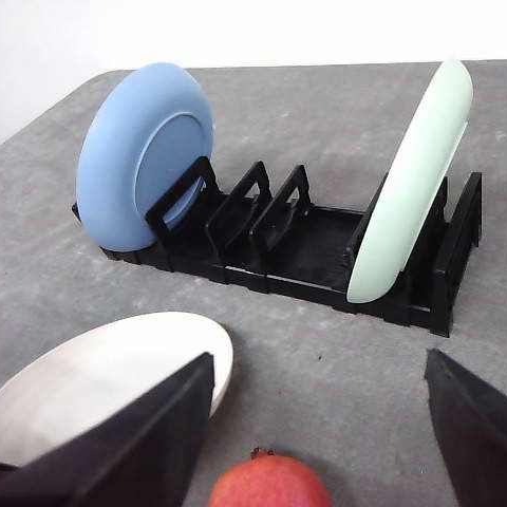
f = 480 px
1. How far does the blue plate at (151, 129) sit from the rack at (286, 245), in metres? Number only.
0.17
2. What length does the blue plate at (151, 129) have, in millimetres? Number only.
175
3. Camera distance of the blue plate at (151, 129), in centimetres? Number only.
42
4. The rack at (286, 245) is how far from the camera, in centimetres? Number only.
49
